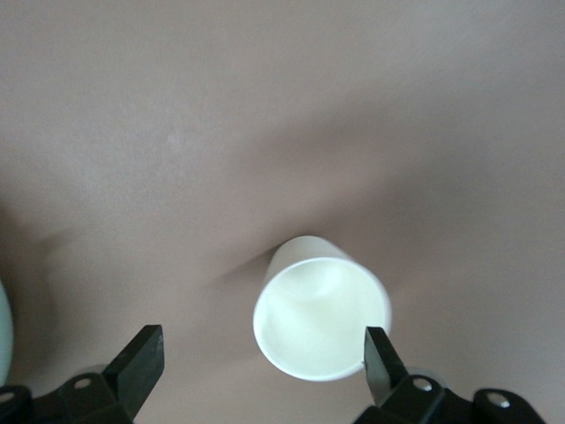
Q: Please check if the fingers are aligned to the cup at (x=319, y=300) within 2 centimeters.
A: No.
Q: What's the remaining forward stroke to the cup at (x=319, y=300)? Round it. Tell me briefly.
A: It's 11 centimeters.
